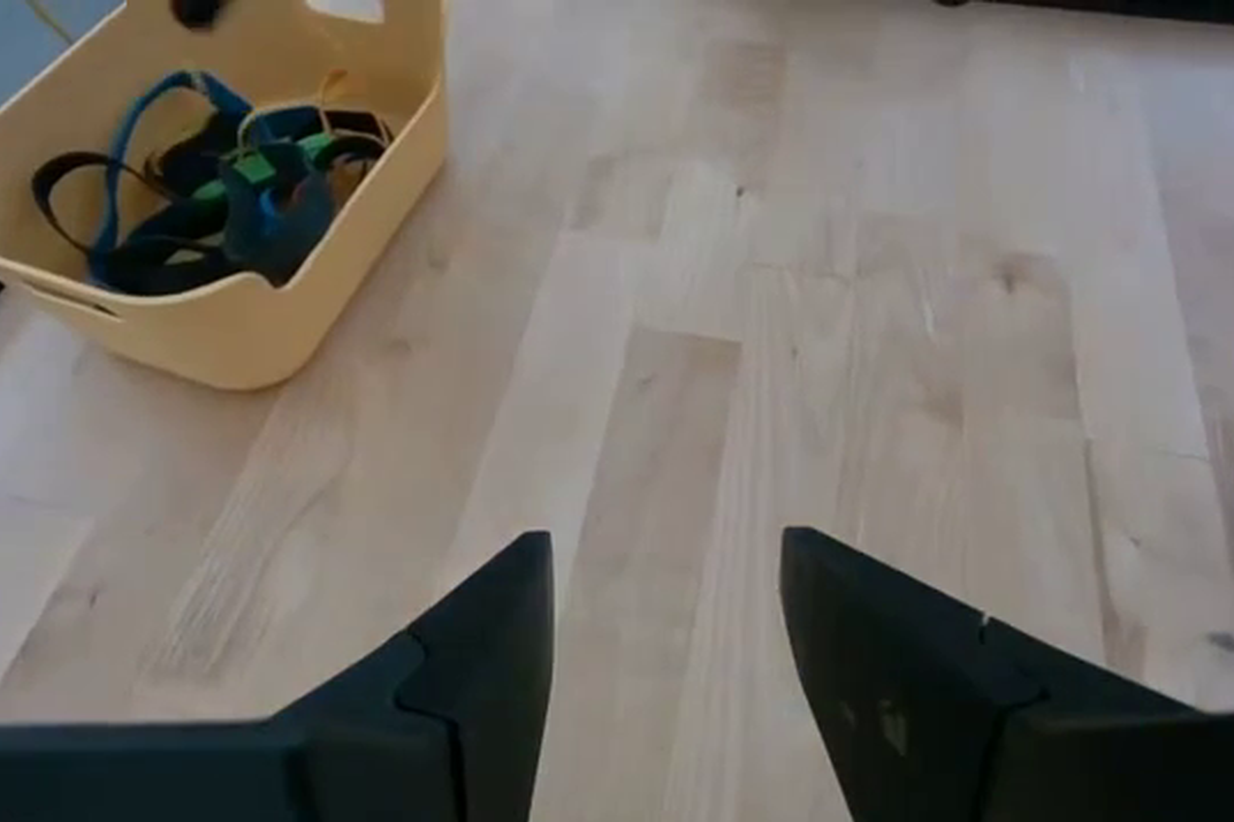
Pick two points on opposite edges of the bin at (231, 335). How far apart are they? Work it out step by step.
Real span ≈ 15.1 cm
Edges: (76, 45), (381, 251)
Span in the image = √((381 − 76)² + (251 − 45)²) = 368 px
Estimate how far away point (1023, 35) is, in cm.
41.8
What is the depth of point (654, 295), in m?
0.33
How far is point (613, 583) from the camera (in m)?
0.27
